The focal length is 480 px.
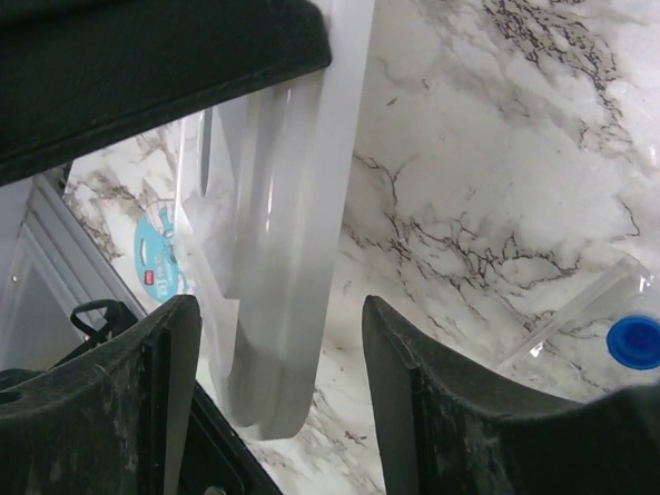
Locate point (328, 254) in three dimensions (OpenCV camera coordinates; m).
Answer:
(-0.001, 0.002, 0.123)

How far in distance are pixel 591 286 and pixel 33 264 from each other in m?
0.524

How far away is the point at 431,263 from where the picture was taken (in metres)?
0.248

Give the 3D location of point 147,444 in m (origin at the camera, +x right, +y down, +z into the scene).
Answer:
(-0.037, 0.040, 0.095)

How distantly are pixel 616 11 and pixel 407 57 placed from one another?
0.090m

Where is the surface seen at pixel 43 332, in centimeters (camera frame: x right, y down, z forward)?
(-30.7, 9.1, 49.5)

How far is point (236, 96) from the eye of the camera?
0.098 metres

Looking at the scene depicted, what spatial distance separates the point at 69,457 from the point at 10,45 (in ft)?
0.221

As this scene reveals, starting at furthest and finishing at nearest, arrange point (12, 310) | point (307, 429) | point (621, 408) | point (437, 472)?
point (12, 310) → point (307, 429) → point (437, 472) → point (621, 408)

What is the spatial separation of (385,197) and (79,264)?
0.331m

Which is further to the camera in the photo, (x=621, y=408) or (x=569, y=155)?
(x=569, y=155)

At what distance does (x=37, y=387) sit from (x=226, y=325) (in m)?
0.072

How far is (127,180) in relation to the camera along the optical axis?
15.59 inches

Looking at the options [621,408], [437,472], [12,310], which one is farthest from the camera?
[12,310]

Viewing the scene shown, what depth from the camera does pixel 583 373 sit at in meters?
0.212

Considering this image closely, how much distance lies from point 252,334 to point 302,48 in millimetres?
79

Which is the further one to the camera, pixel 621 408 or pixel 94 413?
pixel 94 413

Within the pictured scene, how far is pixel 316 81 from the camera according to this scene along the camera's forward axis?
0.113 metres

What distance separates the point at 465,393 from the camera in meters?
0.076

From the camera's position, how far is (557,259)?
0.708 feet

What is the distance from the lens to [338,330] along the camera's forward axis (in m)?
0.283

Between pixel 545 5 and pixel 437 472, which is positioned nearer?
pixel 437 472

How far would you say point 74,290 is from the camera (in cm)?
45.6
